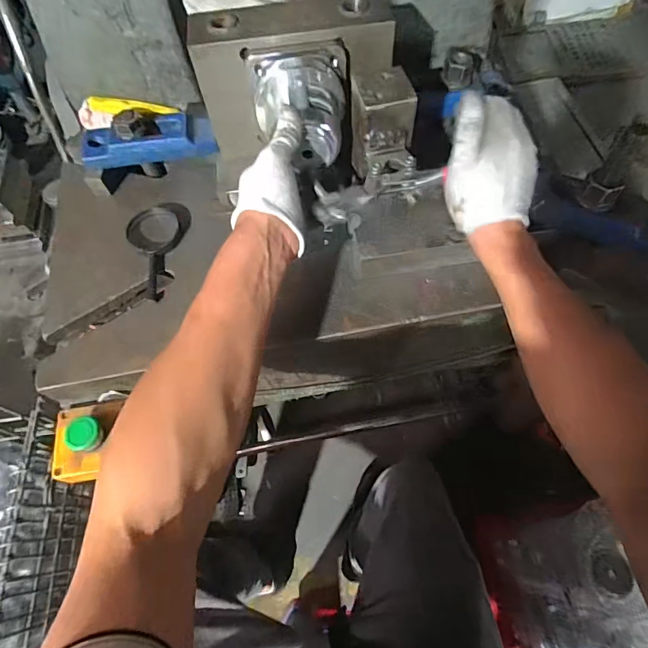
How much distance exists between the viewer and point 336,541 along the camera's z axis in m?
1.029

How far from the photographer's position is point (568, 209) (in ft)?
1.406

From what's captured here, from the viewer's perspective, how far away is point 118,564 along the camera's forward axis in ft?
0.780

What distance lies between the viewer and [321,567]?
1006 millimetres

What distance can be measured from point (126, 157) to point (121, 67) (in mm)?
137

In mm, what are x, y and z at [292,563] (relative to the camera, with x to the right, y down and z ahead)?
(-76, 575, 1021)

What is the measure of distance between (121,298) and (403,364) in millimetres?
343

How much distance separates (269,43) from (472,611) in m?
0.638

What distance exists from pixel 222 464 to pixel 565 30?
210.4 centimetres

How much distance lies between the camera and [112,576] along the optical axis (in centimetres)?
23.4

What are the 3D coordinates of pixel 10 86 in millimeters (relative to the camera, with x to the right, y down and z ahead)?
(-1001, -760, 1358)

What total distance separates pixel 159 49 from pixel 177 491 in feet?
1.747

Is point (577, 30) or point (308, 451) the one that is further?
point (577, 30)

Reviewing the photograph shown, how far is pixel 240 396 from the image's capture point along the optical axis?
316 millimetres

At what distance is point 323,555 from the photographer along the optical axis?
3.351ft

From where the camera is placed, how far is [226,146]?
0.496 meters

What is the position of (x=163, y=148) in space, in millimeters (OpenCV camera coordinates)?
(-189, -207, 500)

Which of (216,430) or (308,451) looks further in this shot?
(308,451)

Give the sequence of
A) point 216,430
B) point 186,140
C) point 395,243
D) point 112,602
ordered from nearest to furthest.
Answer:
point 112,602
point 216,430
point 395,243
point 186,140

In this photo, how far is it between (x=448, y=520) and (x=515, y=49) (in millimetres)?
1784

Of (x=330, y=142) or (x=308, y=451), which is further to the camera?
(x=308, y=451)

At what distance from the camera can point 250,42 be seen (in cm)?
40.6

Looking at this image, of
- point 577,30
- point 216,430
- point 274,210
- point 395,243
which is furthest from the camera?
point 577,30
